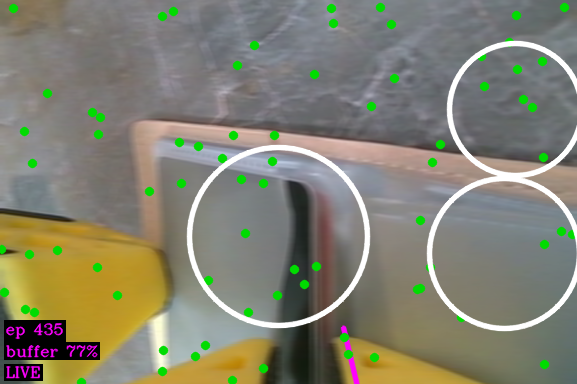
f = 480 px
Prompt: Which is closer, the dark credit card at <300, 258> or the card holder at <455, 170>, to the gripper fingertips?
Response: The dark credit card

